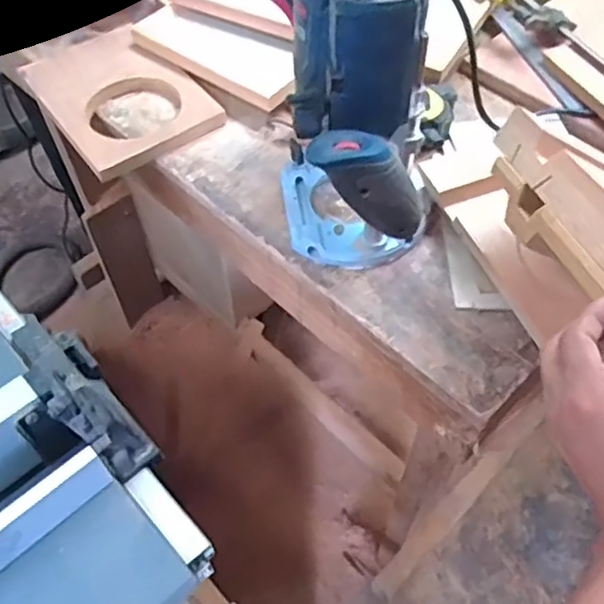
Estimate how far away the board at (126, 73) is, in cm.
80.2
